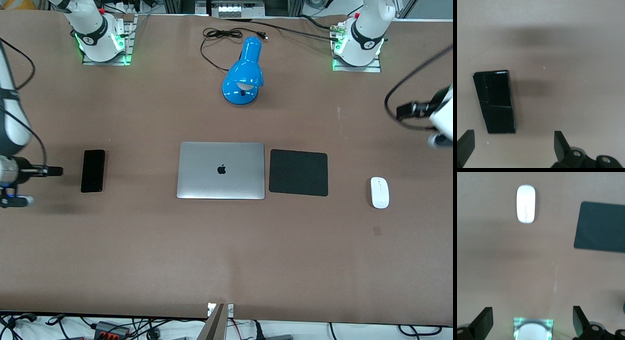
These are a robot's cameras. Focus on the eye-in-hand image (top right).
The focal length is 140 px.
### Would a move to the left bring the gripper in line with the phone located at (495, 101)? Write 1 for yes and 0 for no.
1

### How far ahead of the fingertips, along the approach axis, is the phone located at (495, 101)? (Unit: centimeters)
13.3

